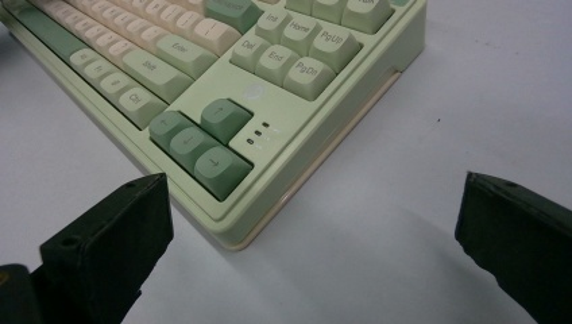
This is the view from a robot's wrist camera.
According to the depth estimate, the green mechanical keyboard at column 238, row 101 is 5.4 inches from the camera.
